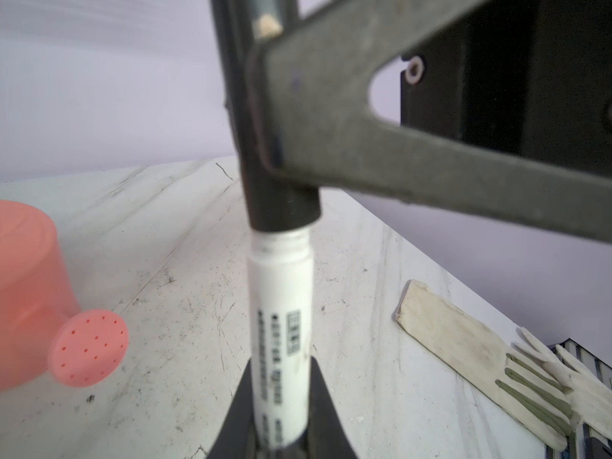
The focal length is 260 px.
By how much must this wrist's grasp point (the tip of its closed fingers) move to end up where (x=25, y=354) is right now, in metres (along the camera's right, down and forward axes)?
(-0.217, 0.045, 0.095)

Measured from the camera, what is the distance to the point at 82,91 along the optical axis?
35.0cm

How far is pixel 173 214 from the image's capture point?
41.5 cm

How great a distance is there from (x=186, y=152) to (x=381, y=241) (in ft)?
1.50

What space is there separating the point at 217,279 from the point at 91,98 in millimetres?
323

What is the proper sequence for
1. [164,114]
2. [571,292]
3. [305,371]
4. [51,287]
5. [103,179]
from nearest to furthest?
[305,371], [51,287], [103,179], [164,114], [571,292]

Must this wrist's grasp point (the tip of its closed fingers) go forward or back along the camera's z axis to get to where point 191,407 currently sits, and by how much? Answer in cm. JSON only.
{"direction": "forward", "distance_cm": 14.6}

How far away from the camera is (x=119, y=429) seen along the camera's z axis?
21.1 centimetres

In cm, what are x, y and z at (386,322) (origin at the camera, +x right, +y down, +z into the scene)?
(12.2, 13.4, 41.6)

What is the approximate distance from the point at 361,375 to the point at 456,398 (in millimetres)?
136

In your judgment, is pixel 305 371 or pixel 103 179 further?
pixel 103 179

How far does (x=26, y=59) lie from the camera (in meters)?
0.29

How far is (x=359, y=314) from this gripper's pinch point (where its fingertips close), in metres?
0.33

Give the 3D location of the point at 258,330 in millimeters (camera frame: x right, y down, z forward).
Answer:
(-10, 19, 53)

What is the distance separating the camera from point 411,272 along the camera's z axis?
53.6cm

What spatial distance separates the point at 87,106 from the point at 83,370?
0.39 m

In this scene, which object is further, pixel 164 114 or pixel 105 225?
pixel 164 114

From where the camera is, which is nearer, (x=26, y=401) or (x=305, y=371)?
(x=305, y=371)

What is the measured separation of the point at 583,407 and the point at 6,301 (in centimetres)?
68.9

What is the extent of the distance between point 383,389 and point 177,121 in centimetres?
53.5

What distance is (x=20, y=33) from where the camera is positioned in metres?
0.28

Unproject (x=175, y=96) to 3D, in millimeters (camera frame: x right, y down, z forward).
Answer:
(-240, -229, 451)

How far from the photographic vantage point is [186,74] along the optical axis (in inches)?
17.48

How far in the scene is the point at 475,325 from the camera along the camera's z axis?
466 mm

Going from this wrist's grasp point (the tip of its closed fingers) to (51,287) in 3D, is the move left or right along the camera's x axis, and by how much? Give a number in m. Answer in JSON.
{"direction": "left", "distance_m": 0.197}

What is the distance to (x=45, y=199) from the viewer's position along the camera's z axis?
0.34 metres

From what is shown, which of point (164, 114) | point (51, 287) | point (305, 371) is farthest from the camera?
point (164, 114)
